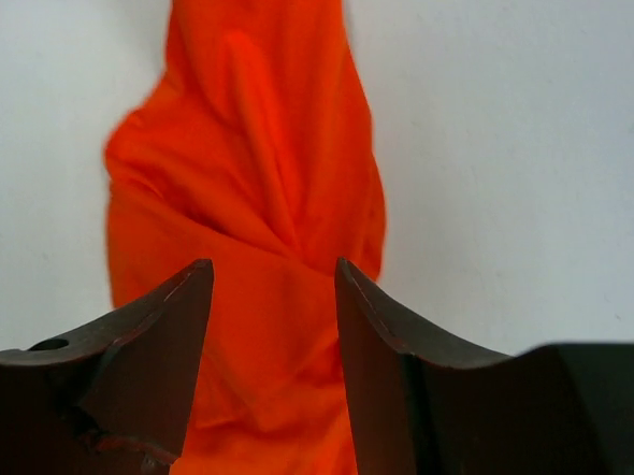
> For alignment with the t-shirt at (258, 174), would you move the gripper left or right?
left
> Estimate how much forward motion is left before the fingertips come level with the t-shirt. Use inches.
4.9 inches
